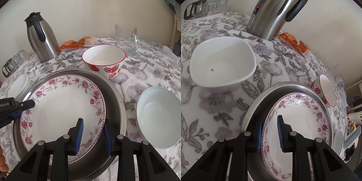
Estimate how far from the lens the big steel pan near column 258, row 100 is. Give it in centimeters. Roughly is fine.
Answer: 11
Does the gap between the lens and the spot at column 261, row 56 exceed 60 cm?
Answer: no
closest to cam between the spot at column 230, row 32 and the floral plate near column 297, row 125?
Answer: floral plate near column 297, row 125
the camera and the white square bowl near column 222, row 65 more than 10 cm apart?
Answer: yes
Which one's nearer, the spot at column 310, row 111 or the spot at column 228, row 121?
Answer: spot at column 228, row 121
